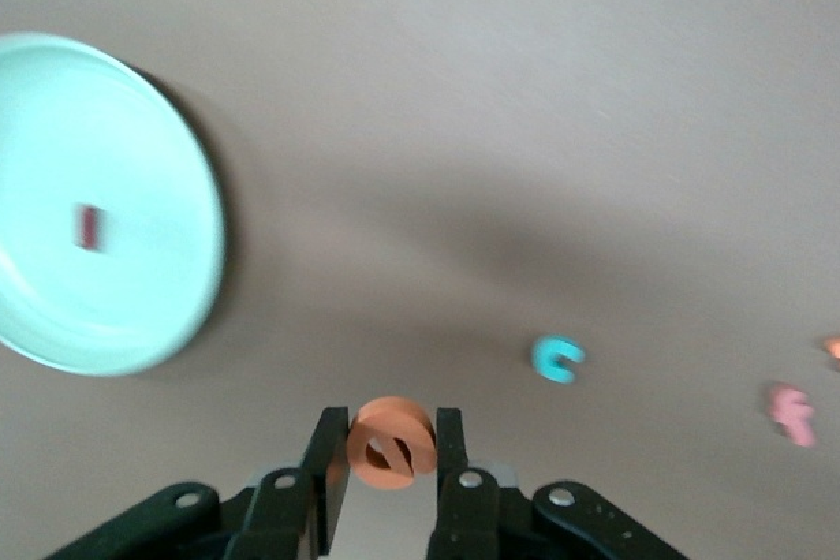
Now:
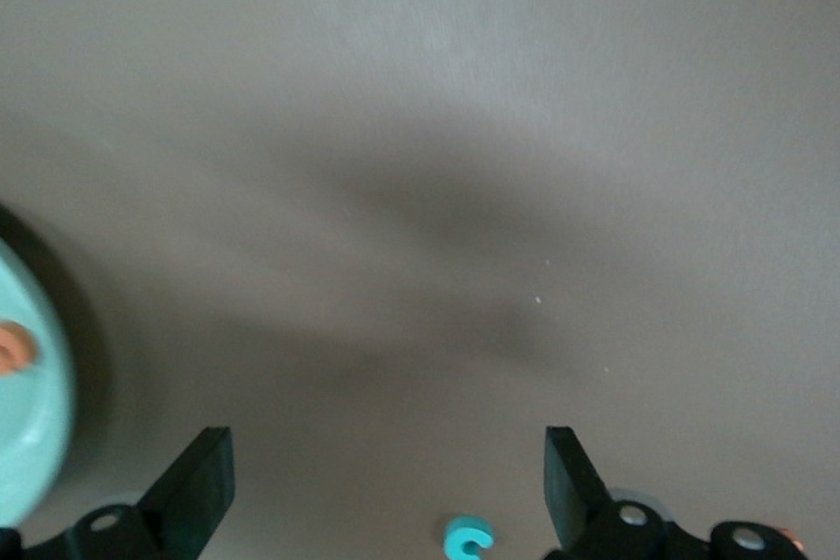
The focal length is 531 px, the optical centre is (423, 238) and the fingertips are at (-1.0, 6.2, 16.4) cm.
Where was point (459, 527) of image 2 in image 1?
[547, 340]
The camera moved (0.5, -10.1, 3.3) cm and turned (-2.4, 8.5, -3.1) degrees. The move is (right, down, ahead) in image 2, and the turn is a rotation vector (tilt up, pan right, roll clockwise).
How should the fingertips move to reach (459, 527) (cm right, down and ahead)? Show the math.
In image 1: (547, 340)
Lens distortion: small
Without the rotation = (547, 340) rotated by (2.4, -8.5, 3.1) degrees = (461, 319)
Shift in y = 319 − 527 = -208 px
Pixels from centre = 319 − 238 = 81 px
Depth = (focal length × move down − pixels from centre × move ahead) ÷ shift = (531 × (-10.1) − 81 × 3.3) ÷ (-208) = (-5363.1 − 267.3) ÷ (-208) = -5630.4 ÷ (-208) = 27.1 cm
Right of the camera ≈ 1.8 cm
Down from the camera ≈ 14.9 cm
Offset = (right, down, depth) − fingertips = (1.8, 14.9, 27.1) − (-1.0, 6.2, 16.4) = (2.8, 8.7, 10.7) cm
Would closing now pinch that exact spot? no
